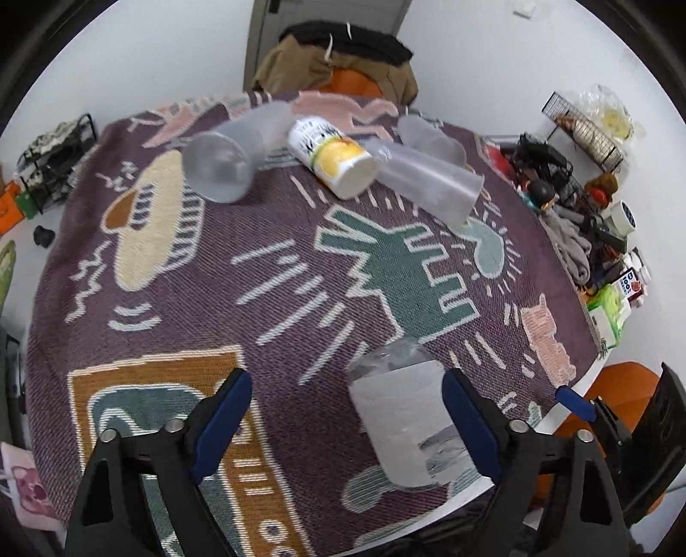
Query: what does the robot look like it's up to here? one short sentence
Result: It seems to be getting ready to pick up or sort the containers on the table.
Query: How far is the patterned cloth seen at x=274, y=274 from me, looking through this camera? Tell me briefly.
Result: I'd estimate 23.8 centimeters.
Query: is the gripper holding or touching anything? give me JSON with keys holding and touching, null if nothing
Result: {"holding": null, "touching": null}
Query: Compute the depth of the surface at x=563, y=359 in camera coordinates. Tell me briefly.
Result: Its depth is about 28.7 centimeters.
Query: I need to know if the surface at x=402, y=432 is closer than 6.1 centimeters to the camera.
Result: Nope
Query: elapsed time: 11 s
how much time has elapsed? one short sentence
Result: 11 s have elapsed.
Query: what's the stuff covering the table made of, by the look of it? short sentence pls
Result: It looks like woven fabric.
